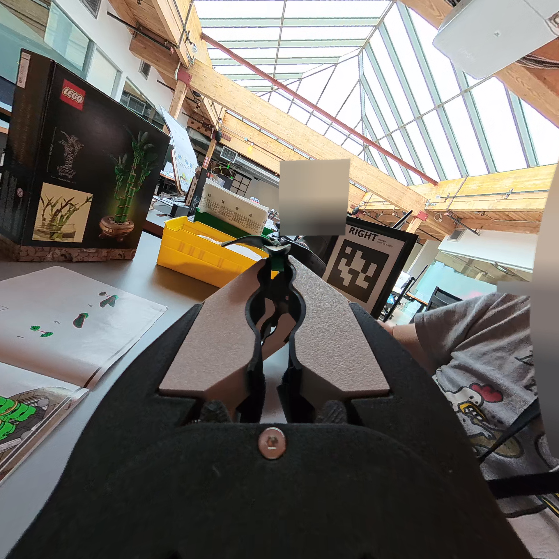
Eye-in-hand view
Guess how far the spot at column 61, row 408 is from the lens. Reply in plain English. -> Approximately 188 millimetres.
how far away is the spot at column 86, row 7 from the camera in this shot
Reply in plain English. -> Maybe 4097 millimetres.
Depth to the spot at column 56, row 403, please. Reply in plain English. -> About 190 millimetres from the camera.
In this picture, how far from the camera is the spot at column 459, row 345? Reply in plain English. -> The camera is 377 millimetres from the spot at column 459, row 345.
